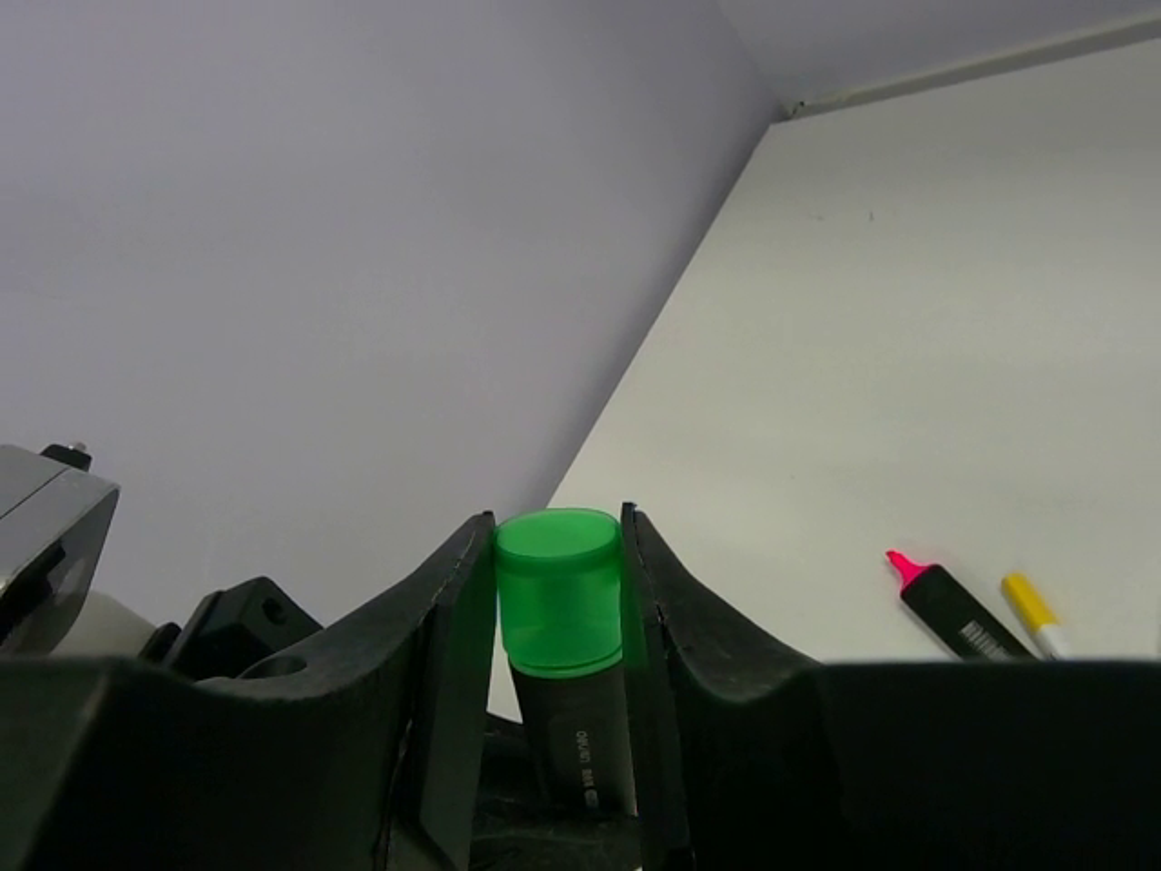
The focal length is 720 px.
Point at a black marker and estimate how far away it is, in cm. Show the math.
Location: (933, 594)
Endpoints: (933, 632), (969, 596)
Span in pixels = sqrt((969 - 933)**2 + (632 - 596)**2) = 51 px
Physical span ~ 2.5 cm
Depth = focal length * physical span / span in pixels = 720 * 2.5 / 51 = 35.3 cm
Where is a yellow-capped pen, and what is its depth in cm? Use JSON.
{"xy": [1034, 612], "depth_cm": 33.4}
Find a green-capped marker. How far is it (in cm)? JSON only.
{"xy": [557, 554], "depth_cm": 13.4}
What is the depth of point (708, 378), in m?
0.590
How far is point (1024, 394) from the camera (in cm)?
40.1
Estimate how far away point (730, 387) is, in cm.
56.8
